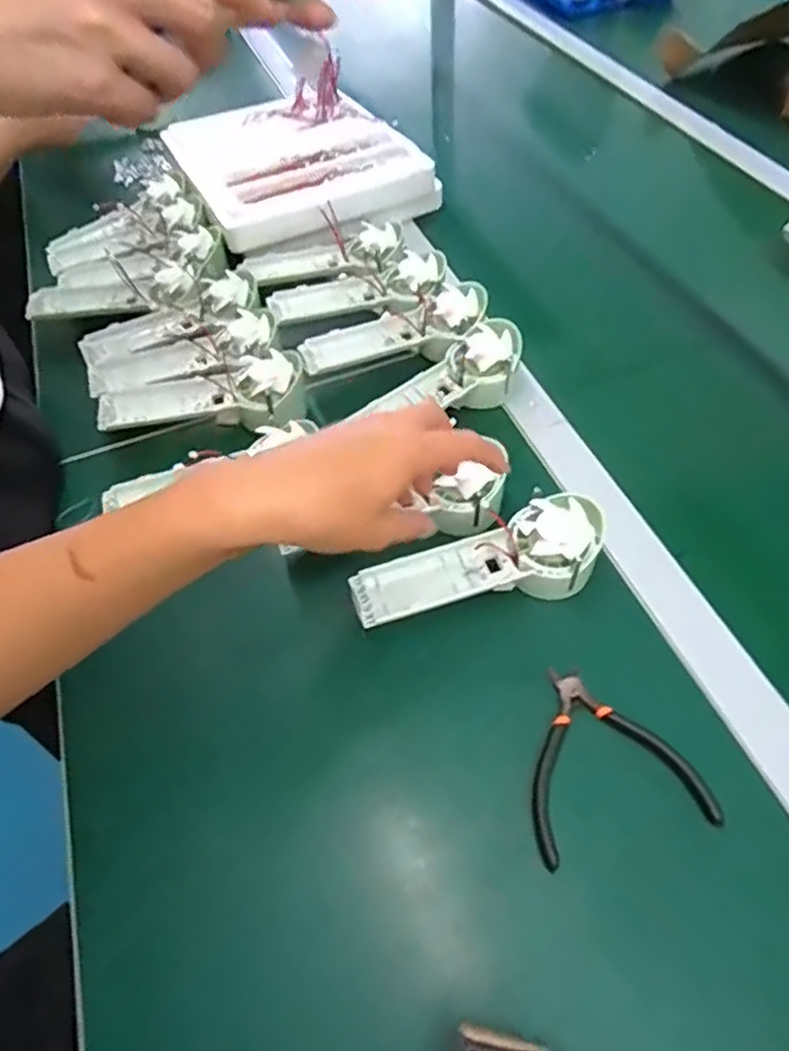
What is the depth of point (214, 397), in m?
0.562
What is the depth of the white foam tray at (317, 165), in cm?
78.7
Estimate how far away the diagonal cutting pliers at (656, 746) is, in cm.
39.9
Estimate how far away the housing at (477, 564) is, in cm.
45.9
